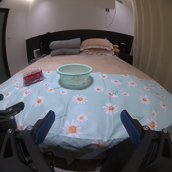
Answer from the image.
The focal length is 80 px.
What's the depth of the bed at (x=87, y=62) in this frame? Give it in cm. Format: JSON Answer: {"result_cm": 89.3}
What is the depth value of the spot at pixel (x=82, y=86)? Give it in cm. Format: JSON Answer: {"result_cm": 44.1}
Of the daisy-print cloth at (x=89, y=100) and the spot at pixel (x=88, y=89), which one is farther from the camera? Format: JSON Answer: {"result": "spot at pixel (x=88, y=89)"}
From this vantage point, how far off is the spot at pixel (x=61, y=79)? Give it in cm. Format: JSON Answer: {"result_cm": 43.1}
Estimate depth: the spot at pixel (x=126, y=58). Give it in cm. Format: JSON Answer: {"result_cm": 168.3}
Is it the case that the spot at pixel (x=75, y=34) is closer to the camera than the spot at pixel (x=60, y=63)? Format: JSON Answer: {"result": false}
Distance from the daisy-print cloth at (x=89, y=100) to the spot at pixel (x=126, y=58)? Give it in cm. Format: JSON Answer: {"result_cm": 179.7}
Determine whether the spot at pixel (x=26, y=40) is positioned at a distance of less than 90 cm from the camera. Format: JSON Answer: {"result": false}
